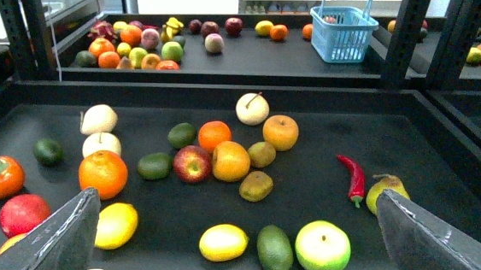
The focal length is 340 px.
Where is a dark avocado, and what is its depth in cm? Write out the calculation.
Pixel: (275, 249)
Opposite edges: (258, 259), (290, 243)
Apparent span = sqrt((290 - 258)^2 + (259 - 243)^2) = 36 px
Physical span ≈ 5.8 cm
Distance from the camera = focal length * physical span / apparent span = 340 * 5.8 / 36 = 54.8 cm
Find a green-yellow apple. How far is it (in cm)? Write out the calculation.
Pixel: (321, 248)
Opposite edges: (295, 249), (350, 249)
Apparent span = 350 - 295 = 55 px
Physical span ≈ 8.2 cm
Distance from the camera = focal length * physical span / apparent span = 340 * 8.2 / 55 = 50.7 cm
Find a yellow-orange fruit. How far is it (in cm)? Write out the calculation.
Pixel: (116, 225)
Opposite edges: (113, 248), (121, 202)
Apparent span = sqrt((121 - 113)^2 + (248 - 202)^2) = 47 px
Physical span ≈ 7.9 cm
Distance from the camera = focal length * physical span / apparent span = 340 * 7.9 / 47 = 57.1 cm
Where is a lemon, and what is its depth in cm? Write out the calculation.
Pixel: (223, 242)
Opposite edges: (198, 243), (248, 243)
Apparent span = 248 - 198 = 50 px
Physical span ≈ 8.1 cm
Distance from the camera = focal length * physical span / apparent span = 340 * 8.1 / 50 = 55.1 cm
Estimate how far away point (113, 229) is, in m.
0.556
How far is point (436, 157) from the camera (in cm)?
79.4
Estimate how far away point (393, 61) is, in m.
0.932
